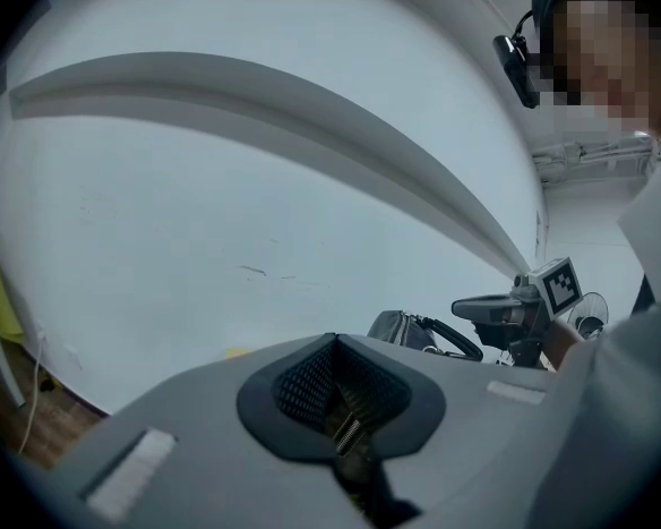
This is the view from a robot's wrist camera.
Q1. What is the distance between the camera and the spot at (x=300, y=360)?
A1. 8.1 centimetres

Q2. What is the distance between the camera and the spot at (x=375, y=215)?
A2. 57.4 centimetres

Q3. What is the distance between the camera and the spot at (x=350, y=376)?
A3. 9.3 centimetres

